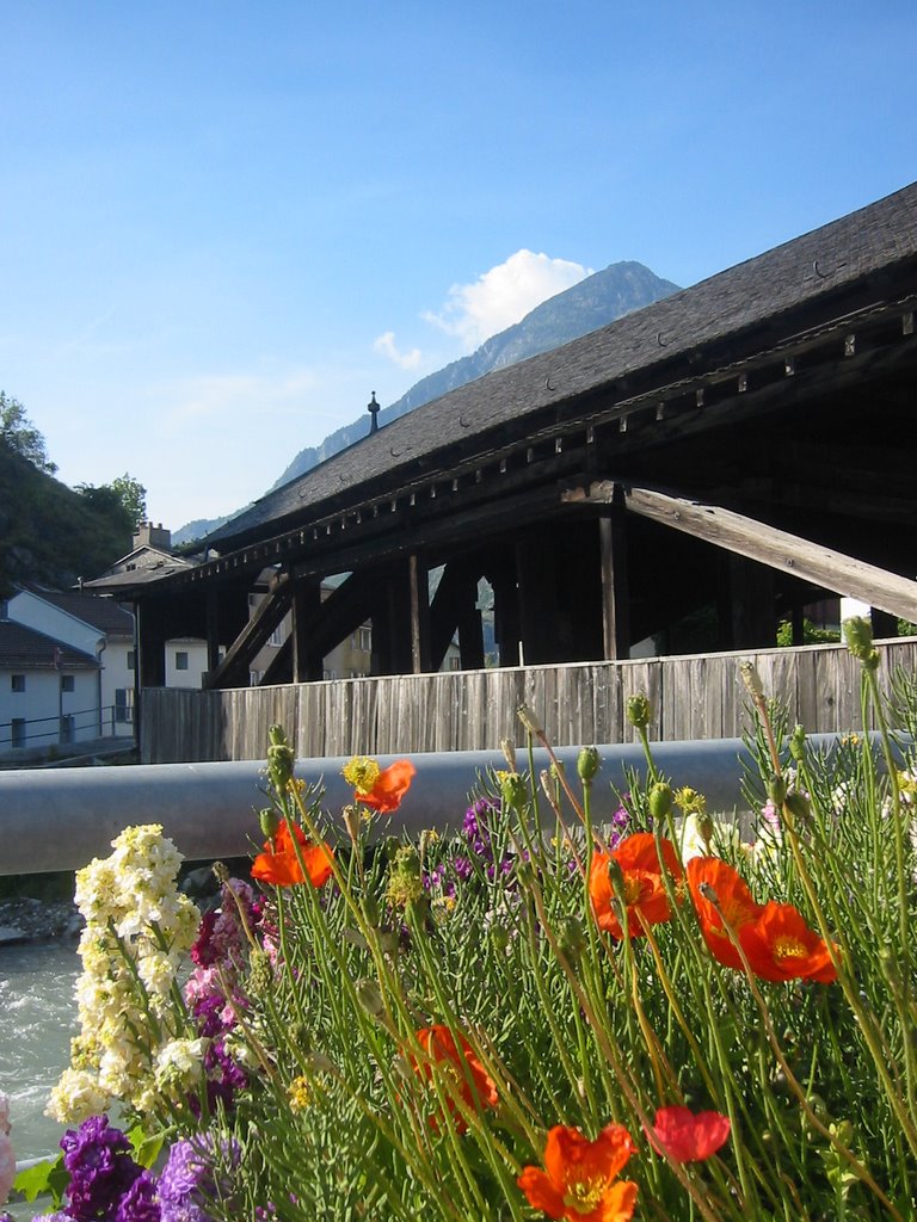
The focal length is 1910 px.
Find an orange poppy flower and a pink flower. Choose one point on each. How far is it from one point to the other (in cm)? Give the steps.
Orange poppy flower: pixel (727, 906), depth ≈ 101.3 cm
Pink flower: pixel (689, 1133), depth ≈ 98.2 cm
Difference across the image ≈ 11.5 cm
Depth difference = 101.3 - 98.2 = 3.1 cm
Total distance = √(difference across the image² + depth difference²) = √(11.5² + 3.1²) = 11.9 cm
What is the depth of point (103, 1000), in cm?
105.6
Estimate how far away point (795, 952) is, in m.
1.01
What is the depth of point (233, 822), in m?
1.09
